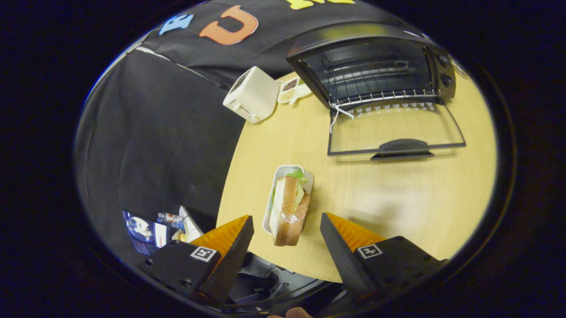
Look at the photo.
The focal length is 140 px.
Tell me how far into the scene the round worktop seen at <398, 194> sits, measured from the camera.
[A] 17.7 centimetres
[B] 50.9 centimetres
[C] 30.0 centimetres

A

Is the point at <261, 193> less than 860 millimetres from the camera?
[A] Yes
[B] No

A

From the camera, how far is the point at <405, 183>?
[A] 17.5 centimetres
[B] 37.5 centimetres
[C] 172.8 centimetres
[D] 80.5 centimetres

A

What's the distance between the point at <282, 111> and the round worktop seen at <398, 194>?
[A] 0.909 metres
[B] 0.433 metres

B

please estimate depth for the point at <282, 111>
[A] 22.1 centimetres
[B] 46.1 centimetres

B

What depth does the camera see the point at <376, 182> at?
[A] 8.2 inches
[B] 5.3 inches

A

